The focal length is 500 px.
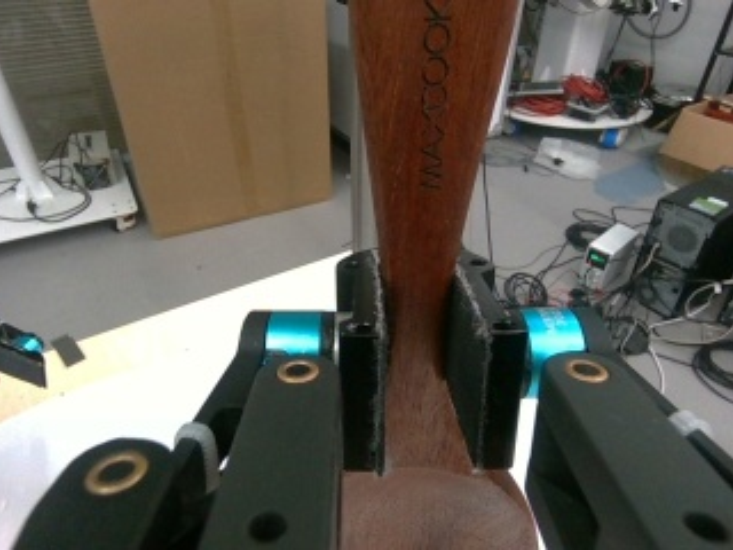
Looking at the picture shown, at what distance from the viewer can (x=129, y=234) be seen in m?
1.877

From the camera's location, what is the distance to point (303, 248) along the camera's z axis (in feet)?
5.961

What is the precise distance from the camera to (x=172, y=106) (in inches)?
64.45

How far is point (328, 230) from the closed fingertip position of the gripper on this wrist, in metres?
1.825

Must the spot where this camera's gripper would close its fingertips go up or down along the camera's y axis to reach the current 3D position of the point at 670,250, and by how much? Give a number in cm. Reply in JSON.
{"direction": "up", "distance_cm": 7.6}

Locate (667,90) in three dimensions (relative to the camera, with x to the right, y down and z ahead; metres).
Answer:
(1.687, -1.034, 2.794)

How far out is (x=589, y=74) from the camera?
2.714 metres

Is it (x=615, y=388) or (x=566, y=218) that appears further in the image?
(x=566, y=218)

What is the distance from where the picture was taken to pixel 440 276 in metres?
0.088

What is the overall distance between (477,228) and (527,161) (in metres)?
0.693

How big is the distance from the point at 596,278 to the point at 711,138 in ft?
3.534

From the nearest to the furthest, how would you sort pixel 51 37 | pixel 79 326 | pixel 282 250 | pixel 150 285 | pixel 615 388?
pixel 615 388 → pixel 79 326 → pixel 150 285 → pixel 282 250 → pixel 51 37

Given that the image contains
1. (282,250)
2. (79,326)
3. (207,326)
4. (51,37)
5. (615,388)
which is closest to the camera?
(615,388)

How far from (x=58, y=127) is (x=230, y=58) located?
0.992 m

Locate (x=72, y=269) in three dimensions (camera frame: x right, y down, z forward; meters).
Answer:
(-1.019, -0.019, 1.700)

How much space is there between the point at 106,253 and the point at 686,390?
188.5 cm

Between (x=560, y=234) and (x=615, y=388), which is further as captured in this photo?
(x=560, y=234)

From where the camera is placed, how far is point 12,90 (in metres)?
1.953

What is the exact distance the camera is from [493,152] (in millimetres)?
2530

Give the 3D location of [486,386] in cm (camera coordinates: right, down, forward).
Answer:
(1.9, 1.7, 7.7)

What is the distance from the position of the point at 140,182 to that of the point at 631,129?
2.550 metres

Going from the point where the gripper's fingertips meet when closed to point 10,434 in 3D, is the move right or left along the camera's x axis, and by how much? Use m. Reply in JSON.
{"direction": "left", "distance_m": 0.334}

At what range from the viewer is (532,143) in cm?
262.8

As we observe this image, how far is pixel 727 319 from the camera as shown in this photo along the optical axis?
4.844 ft

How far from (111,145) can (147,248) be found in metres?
0.738

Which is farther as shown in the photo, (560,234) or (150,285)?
(560,234)

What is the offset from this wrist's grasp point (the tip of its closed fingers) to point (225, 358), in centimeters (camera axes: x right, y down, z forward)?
(-15.6, 8.2, 41.3)
